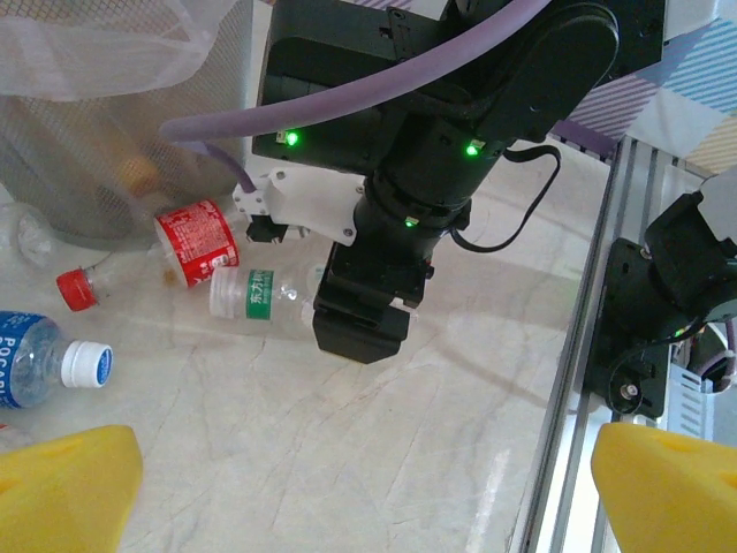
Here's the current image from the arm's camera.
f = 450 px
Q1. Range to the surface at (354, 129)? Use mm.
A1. 199 millimetres

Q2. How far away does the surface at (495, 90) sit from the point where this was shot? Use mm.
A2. 170 millimetres

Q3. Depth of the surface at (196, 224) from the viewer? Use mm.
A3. 350 millimetres

